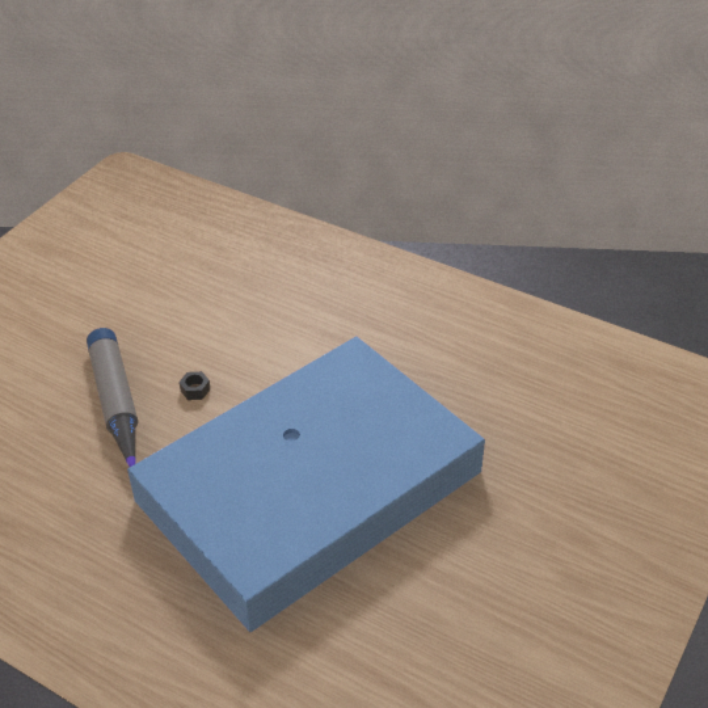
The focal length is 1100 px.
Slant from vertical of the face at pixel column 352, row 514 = 90°
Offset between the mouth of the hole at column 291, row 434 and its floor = 0.4 cm
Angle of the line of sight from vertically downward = 46°
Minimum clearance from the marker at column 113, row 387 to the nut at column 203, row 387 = 2.9 cm
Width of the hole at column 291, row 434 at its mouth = 0.9 cm
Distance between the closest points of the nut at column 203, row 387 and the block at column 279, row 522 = 4.0 cm
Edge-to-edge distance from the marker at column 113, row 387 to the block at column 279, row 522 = 1.0 cm
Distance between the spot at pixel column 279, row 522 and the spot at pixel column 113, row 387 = 14.9 cm
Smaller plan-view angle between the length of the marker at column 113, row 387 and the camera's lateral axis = 71°
